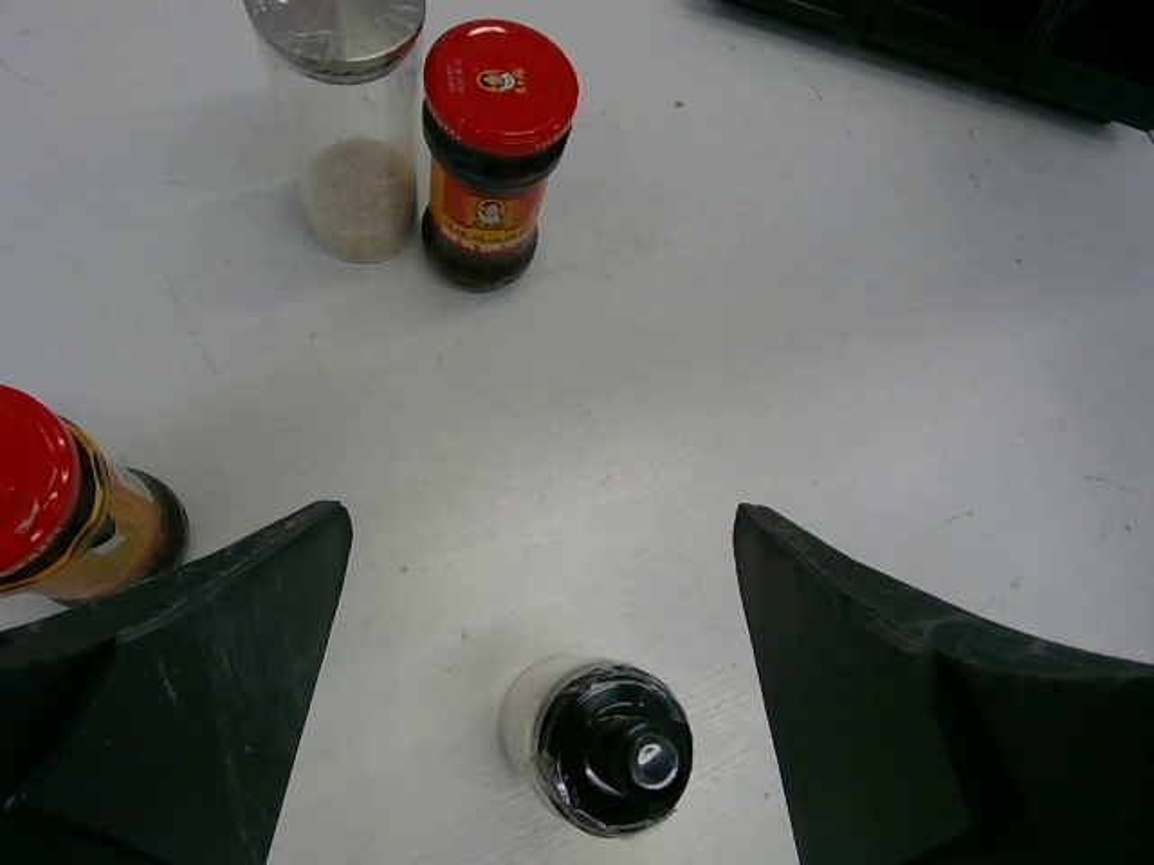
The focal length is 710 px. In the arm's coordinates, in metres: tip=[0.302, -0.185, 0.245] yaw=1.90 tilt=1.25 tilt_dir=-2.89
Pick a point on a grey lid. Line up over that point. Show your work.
Grey lid: pixel (338, 40)
Spot straight below the gripper: (459, 625)
Offset right in the picture: about -0.069 m
Offset up in the picture: about 0.200 m
Picture right, in the arm's axes = (cos(yaw), sin(yaw)) = (cos(1.90), sin(1.90)) = (-0.323, 0.946)
Picture up, in the arm's axes = (-sin(yaw), cos(yaw)) = (-0.946, -0.323)
Move = offset right * picture right + offset up * picture up = -0.069 * (-0.323, 0.946) + 0.200 * (-0.946, -0.323) = (-0.167, -0.130) m
Target = tip + move = (0.302, -0.185) + (-0.167, -0.130) = (0.135, -0.315) m
Length of the move = sqrt((-0.167)^2 + (-0.130)^2) = 0.212 m
Lined up before moving (within 0.02 m)? 0.212 >= 0.02, so no
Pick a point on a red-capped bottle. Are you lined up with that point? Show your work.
Red-capped bottle: pixel (498, 81)
Spot straight below the gripper: (459, 625)
Offset right in the picture: about -0.005 m (measured in the arm's xy plane; from this camera angle, the point appears right of the landing spot)
Offset up in the picture: about 0.208 m
Picture right, in the arm's axes = (cos(yaw), sin(yaw)) = (cos(1.90), sin(1.90)) = (-0.323, 0.946)
Picture up, in the arm's axes = (-sin(yaw), cos(yaw)) = (-0.946, -0.323)
Move = offset right * picture right + offset up * picture up = -0.005 * (-0.323, 0.946) + 0.208 * (-0.946, -0.323) = (-0.195, -0.072) m
Target = tip + move = (0.302, -0.185) + (-0.195, -0.072) = (0.107, -0.257) m
Length of the move = sqrt((-0.195)^2 + (-0.072)^2) = 0.208 m
Lined up (within 0.02 m)? 0.208 >= 0.02, so no
